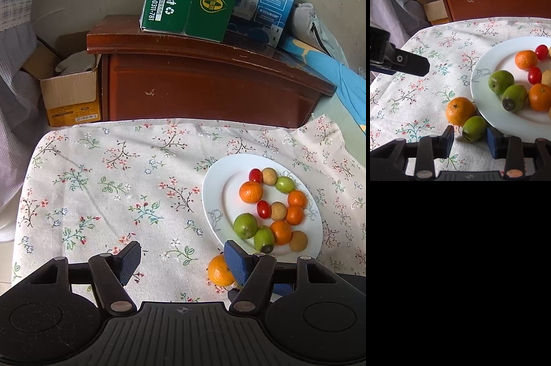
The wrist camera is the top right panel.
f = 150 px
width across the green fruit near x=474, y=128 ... 30 mm.
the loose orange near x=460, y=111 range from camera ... 169 mm.
